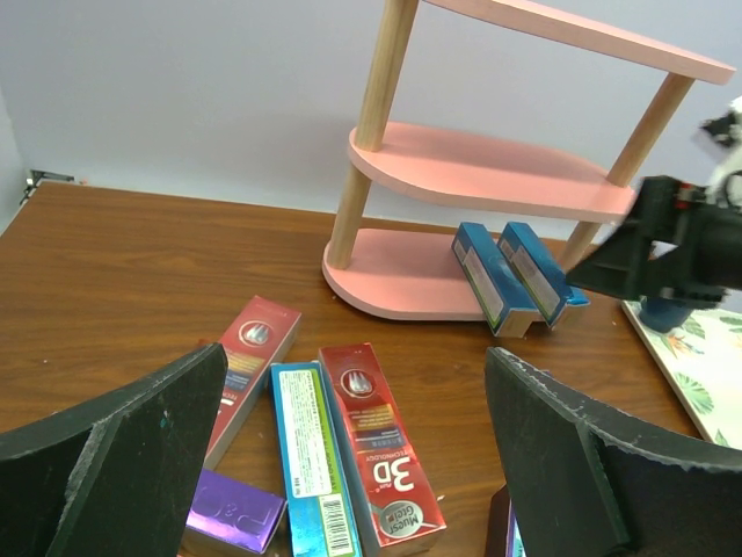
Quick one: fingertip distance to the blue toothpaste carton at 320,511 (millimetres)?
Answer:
240mm
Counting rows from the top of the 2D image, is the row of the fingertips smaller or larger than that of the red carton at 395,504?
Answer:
smaller
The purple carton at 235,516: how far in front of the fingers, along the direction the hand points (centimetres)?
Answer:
0.5cm
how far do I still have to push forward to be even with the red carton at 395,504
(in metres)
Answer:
0.025m
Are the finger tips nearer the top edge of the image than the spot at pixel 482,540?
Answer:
yes
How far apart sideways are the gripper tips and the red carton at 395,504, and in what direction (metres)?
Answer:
right by 0.022m
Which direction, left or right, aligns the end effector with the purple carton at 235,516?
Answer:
left
